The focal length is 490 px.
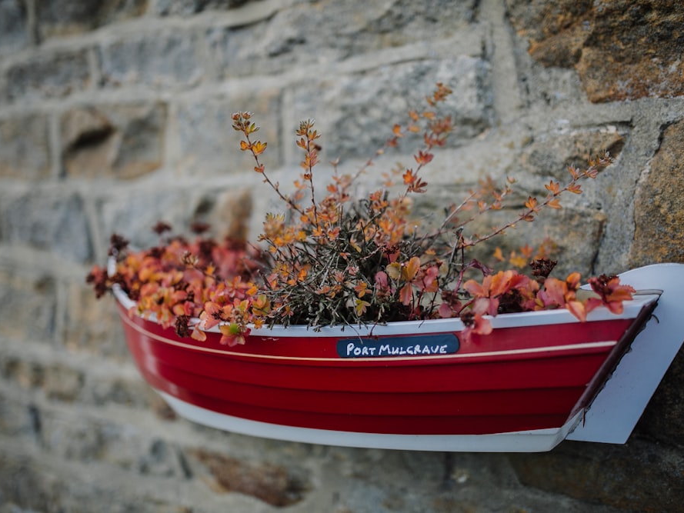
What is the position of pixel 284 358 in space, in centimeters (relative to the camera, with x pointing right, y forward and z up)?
(-8, 69, -15)

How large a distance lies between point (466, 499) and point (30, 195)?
136cm

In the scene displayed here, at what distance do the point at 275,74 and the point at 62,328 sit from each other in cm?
91

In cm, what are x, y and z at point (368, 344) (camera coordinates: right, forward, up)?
(3, 63, -11)

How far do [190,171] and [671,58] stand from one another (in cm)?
96

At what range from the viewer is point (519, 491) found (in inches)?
32.6

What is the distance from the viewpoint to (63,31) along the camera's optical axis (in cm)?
130

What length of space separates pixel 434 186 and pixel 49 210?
1082mm

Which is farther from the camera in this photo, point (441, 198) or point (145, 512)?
point (145, 512)

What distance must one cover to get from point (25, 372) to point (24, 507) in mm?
407

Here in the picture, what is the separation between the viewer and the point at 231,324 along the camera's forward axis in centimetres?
65

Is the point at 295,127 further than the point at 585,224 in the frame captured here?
Yes

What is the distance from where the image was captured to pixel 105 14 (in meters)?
1.23

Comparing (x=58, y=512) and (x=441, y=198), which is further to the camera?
(x=58, y=512)

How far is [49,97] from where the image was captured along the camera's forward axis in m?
1.34

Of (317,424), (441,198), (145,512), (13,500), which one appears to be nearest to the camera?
(317,424)

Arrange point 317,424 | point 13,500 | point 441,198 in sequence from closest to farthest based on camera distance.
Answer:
point 317,424, point 441,198, point 13,500

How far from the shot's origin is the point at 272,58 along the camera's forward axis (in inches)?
40.9

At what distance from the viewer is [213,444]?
3.69ft

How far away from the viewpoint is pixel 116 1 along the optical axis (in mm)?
1202

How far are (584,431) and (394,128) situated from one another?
52cm

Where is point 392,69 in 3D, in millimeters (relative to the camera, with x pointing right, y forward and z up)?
(97, 916, 354)

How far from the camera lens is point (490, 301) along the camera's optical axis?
1.85 feet
